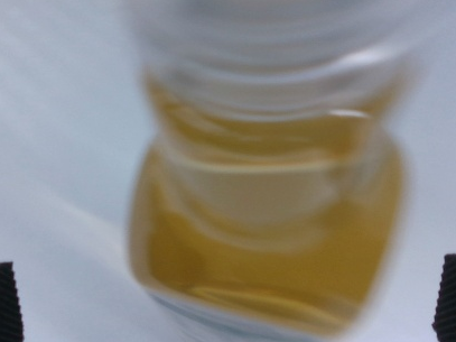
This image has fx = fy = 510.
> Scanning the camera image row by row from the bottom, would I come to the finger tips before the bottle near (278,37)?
Yes.
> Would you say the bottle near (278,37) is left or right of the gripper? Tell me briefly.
My answer: right.
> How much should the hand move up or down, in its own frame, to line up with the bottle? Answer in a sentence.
Moving 3.7 cm up aligns it.
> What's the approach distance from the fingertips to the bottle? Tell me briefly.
Still 21.0 cm.
